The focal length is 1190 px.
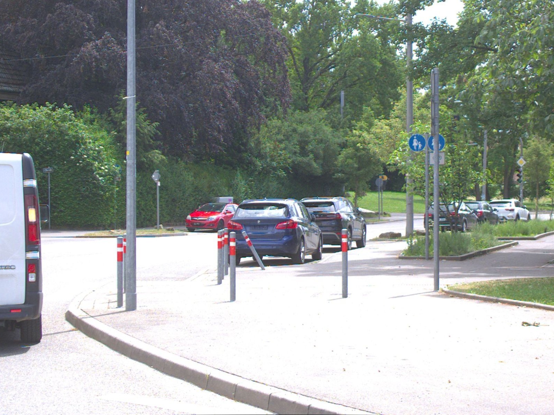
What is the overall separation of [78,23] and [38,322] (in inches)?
1990

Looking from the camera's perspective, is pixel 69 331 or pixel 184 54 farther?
pixel 184 54

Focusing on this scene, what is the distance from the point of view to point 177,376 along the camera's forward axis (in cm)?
977

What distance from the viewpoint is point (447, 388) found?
8339 mm

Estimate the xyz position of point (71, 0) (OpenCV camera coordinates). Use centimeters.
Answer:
(-1078, -1082, 6229)

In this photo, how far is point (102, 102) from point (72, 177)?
7.38 m

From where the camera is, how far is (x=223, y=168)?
6702 centimetres

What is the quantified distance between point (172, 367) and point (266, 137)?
204ft

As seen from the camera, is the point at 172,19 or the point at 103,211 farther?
the point at 172,19

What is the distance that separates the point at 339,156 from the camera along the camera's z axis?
76.7 m

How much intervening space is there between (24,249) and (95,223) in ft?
144

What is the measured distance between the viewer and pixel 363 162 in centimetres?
7497

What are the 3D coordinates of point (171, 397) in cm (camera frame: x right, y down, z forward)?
(-80, 143, 898)

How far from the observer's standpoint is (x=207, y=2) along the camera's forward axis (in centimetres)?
6382

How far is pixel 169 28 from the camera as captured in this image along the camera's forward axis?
2334 inches

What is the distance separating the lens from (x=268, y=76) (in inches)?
2831

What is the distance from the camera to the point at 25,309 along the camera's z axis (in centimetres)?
1117

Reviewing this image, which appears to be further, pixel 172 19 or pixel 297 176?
pixel 297 176

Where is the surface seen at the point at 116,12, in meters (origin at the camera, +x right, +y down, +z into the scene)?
(-8.17, -9.89, 60.50)

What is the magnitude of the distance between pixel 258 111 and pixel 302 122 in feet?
34.5

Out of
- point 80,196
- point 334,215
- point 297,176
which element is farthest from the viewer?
point 297,176

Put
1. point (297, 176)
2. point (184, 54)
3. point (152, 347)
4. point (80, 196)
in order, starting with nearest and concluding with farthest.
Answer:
point (152, 347)
point (80, 196)
point (184, 54)
point (297, 176)

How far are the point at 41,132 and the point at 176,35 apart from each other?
31.0ft
